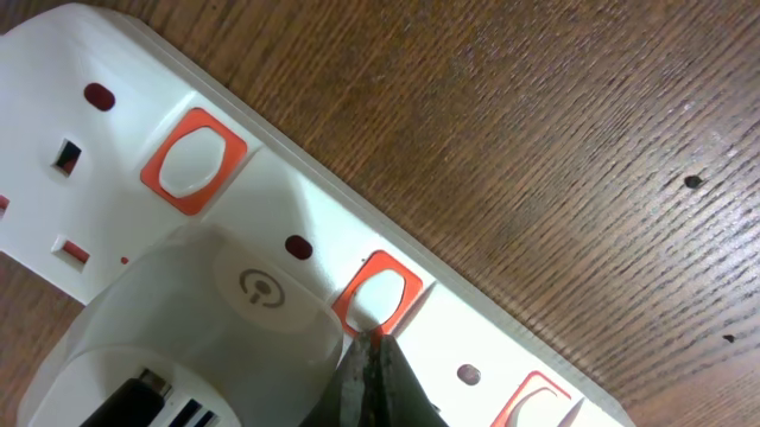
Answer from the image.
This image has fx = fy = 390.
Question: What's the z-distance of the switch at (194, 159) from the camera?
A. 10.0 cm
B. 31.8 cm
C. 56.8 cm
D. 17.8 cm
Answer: A

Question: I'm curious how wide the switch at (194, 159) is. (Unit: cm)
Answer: 1.3 cm

